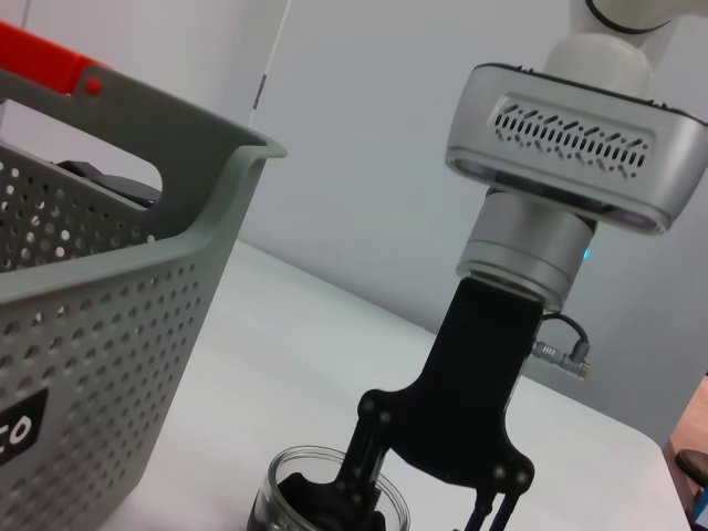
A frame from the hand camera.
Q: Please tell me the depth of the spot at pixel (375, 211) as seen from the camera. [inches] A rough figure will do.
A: 32 inches
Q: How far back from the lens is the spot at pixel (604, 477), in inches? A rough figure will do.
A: 23 inches
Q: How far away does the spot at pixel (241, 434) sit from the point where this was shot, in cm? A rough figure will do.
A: 44 centimeters
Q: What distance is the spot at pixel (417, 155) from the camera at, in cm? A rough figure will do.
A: 79 centimeters
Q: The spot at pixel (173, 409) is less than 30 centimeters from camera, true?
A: no
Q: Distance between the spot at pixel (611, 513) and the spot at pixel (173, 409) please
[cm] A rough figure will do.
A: 34 centimeters
